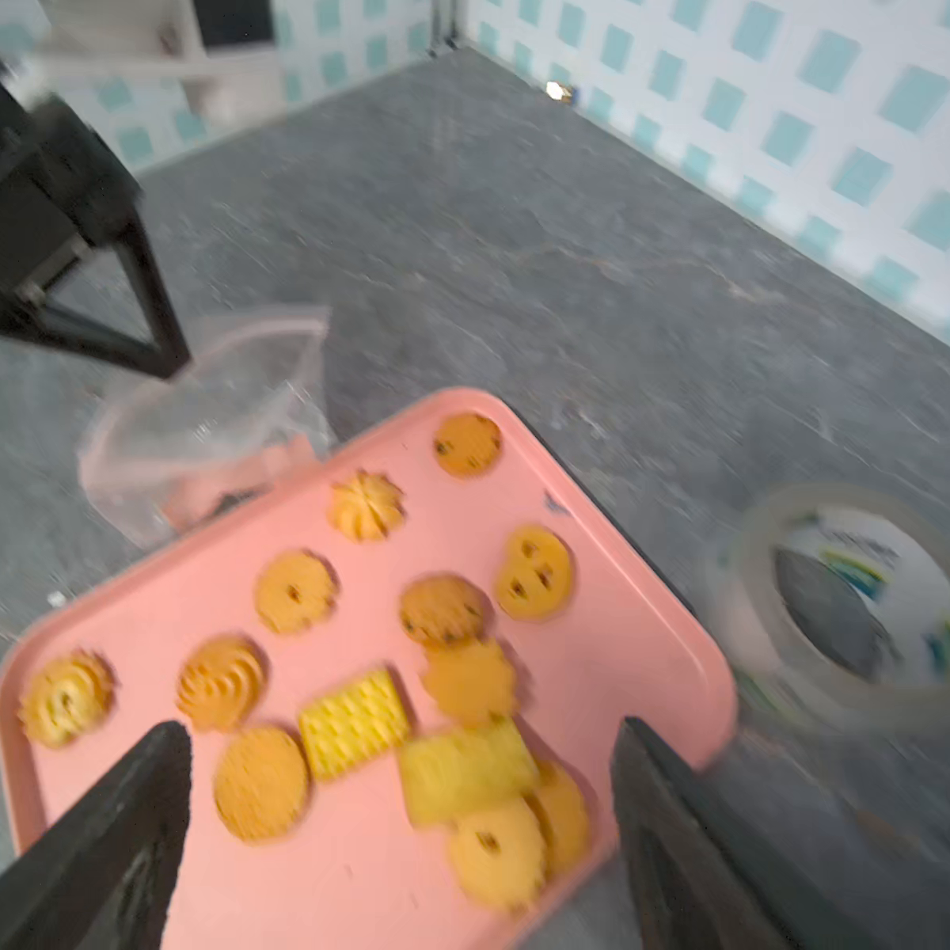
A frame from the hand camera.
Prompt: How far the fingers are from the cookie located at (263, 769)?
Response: About 6.9 inches.

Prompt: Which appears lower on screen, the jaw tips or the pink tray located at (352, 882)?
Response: The pink tray located at (352, 882).

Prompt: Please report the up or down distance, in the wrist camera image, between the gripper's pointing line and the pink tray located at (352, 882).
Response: 6.3 inches down.

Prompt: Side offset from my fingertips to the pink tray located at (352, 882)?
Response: 0.9 inches to the left.

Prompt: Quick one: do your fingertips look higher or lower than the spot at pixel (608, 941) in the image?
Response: Higher.

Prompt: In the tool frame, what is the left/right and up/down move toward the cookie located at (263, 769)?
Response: 2.5 inches to the left, 5.3 inches down.

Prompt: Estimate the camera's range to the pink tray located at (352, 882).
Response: About 8.8 inches.

